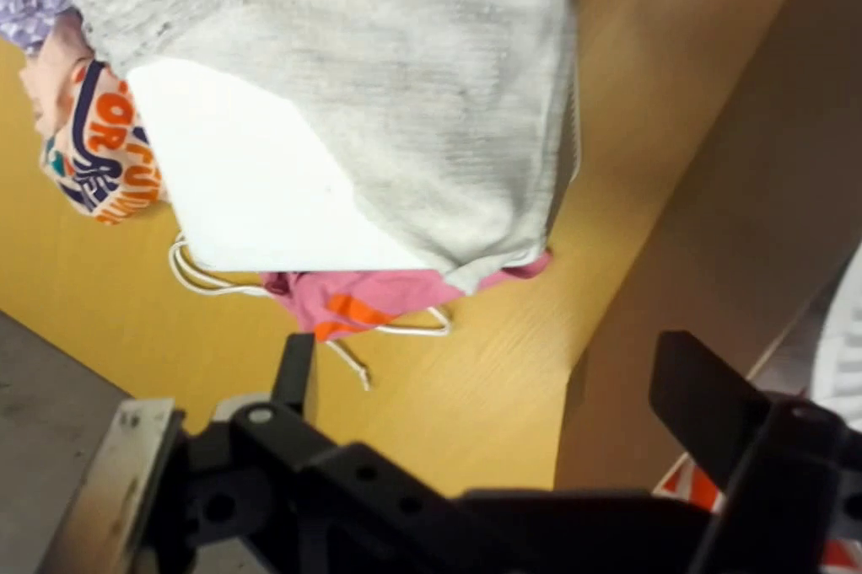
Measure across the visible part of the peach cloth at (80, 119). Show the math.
True size ≈ 18.0 cm
Edges: (48, 35), (120, 221)
Size in pixels = sqrt((120 - 48)^2 + (221 - 35)^2) = 199 px
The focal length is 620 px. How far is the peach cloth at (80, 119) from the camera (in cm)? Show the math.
Depth = focal length * true size / size in pixels = 620 * 18.0 / 199 = 56.1 cm
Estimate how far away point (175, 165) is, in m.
0.44
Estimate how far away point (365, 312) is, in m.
0.60
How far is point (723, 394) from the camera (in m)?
0.13
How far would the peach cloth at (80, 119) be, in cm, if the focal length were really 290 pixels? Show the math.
Depth = focal length * true size / size in pixels = 290 * 18.0 / 199 = 26.2 cm
